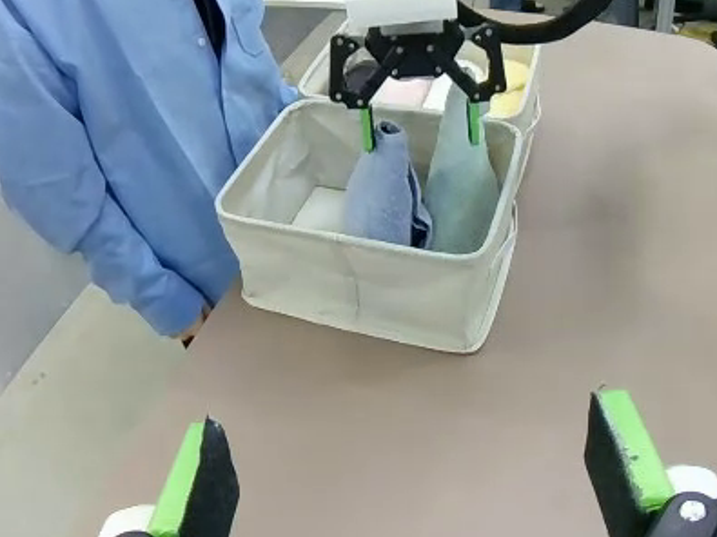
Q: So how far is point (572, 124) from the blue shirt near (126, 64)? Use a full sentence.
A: Going straight from point (572, 124) to the blue shirt near (126, 64) covers 24.7 in.
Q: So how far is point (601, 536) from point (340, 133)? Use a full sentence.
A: Going straight from point (601, 536) to point (340, 133) covers 21.2 in.
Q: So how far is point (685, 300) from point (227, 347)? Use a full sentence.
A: Going straight from point (685, 300) to point (227, 347) covers 20.2 in.
